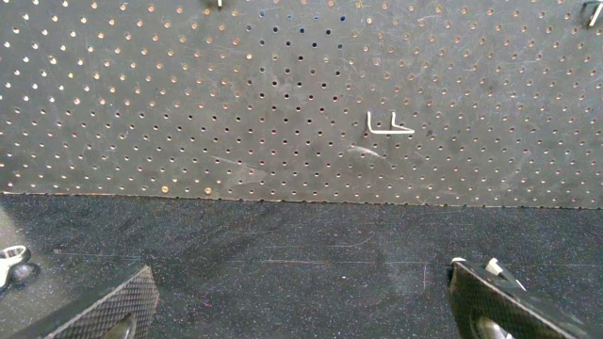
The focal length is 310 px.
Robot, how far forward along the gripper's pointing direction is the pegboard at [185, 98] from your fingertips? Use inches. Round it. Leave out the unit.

10

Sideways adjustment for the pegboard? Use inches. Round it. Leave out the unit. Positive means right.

-5

